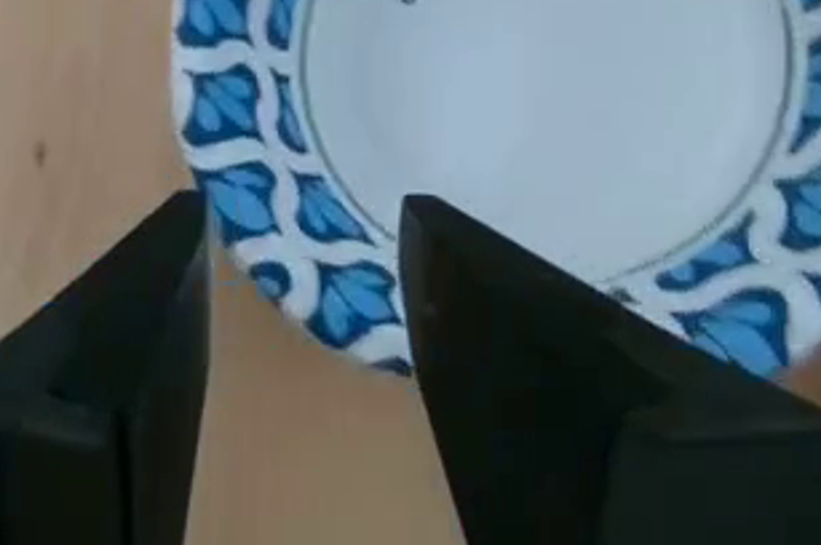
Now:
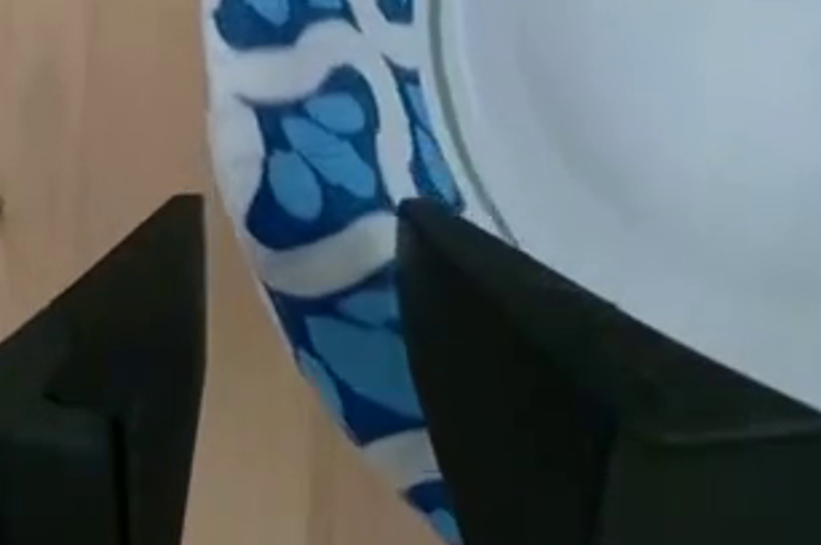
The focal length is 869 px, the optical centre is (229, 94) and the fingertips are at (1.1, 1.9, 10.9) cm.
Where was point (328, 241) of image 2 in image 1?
[222, 144]
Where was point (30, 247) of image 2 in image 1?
[60, 175]
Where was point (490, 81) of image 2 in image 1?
[332, 94]
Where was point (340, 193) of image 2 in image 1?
[232, 124]
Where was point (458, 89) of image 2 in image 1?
[312, 89]
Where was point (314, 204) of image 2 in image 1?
[216, 124]
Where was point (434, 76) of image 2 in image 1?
[299, 80]
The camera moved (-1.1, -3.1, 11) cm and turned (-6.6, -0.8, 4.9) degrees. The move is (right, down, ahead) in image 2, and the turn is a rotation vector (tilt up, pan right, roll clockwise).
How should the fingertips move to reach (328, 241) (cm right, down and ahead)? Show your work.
Match in image 1: (222, 144)
Lens distortion: small
Without the rotation = (222, 144) rotated by (6.6, 0.8, -4.9) degrees = (234, 44)
Parallax in y = 44 - 241 = -197 px
Pixels from centre = 44 - 94 = -50 px
Depth = (focal length × move down - pixels from centre × move ahead) / parallax = (869 × (-3.1) - (-50) × 11) / (-197) = (-2693.9 - (-550)) / (-197) = -2143.9 / (-197) = 10.9 cm
Right of the camera = (x - centre x) × depth / focal length = (328 - 229) × 10.9 / 869 = 1.2 cm
Down from the camera = (y - centre y) × depth / focal length = (241 - 94) × 10.9 / 869 = 1.8 cm
Offset = (right, down, depth) - fingertips = (1.2, 1.8, 10.9) - (1.1, 1.9, 10.9) = (0.1, -0.1, 0.0) cm
Is that point where the fingertips would close? yes
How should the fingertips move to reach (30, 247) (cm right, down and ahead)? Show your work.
Match in image 1: (60, 175)
Lens distortion: small
Without the rotation = (60, 175) rotated by (6.6, 0.8, -4.9) degrees = (77, 88)
Parallax in y = 88 - 247 = -159 px
Pixels from centre = 88 - 94 = -6 px
Depth = (focal length × move down - pixels from centre × move ahead) / parallax = (869 × (-3.1) - (-6) × 11) / (-159) = (-2693.9 - (-66)) / (-159) = -2627.9 / (-159) = 16.5 cm
Right of the camera = (x - centre x) × depth / focal length = (30 - 229) × 16.5 / 869 = -3.8 cm
Down from the camera = (y - centre y) × depth / focal length = (247 - 94) × 16.5 / 869 = 2.9 cm
Offset = (right, down, depth) - fingertips = (-3.8, 2.9, 16.5) - (1.1, 1.9, 10.9) = (-4.9, 1.0, 5.6) cm
Is that point where the fingertips would close? no
